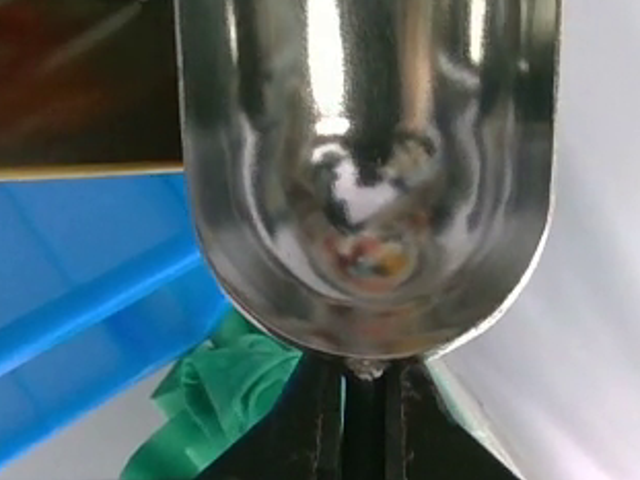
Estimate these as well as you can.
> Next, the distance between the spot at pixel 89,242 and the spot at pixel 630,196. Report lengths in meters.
0.438
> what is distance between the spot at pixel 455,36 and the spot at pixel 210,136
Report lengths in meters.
0.041
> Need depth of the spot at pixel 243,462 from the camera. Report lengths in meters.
0.084
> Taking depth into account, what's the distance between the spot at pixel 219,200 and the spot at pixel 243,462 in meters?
0.052
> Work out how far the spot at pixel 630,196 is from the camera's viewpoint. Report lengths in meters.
0.567
